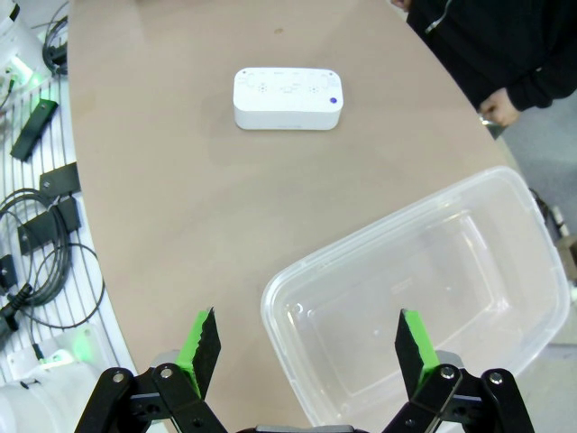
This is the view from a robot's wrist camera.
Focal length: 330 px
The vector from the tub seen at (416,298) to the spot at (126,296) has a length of 14 in.
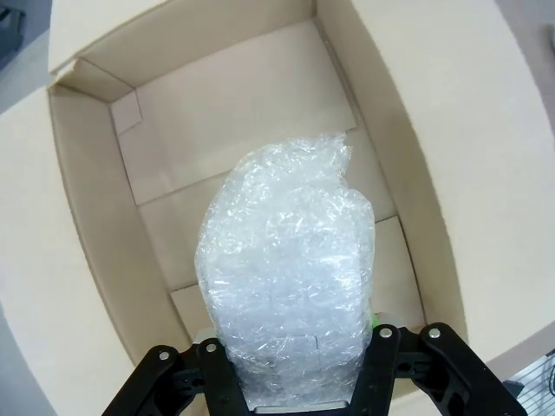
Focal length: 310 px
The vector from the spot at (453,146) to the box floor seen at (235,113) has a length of 8 in.
